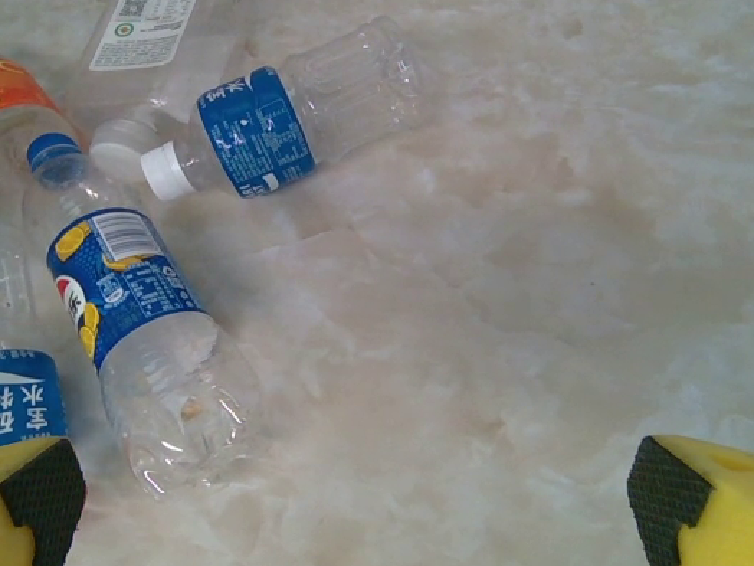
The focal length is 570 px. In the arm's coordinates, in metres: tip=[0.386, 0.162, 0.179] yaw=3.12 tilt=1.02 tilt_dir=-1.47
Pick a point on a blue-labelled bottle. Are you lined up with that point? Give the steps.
Blue-labelled bottle: at (131, 317)
Spot straight below the gripper: (438, 547)
Gap right in the picture ≈ -0.120 m
Gap up in the picture ≈ 0.085 m
Picture right, in the arm's axes = (cos(yaw), sin(yaw)) = (cos(3.12), sin(3.12)) = (-1.000, 0.022)
Picture up, in the arm's axes = (-sin(yaw), cos(yaw)) = (-0.022, -1.000)
Move = gap right * picture right + gap up * picture up = -0.120 * (-1.000, 0.022) + 0.085 * (-0.022, -1.000) = (0.118, -0.088) m
Goal = tip + move = (0.386, 0.162) + (0.118, -0.088) = (0.504, 0.074) m
Length of the move = sqrt(0.118^2 + (-0.088)^2) = 0.147 m
Lined up (within 0.02 m)? 0.147 >= 0.02, so no
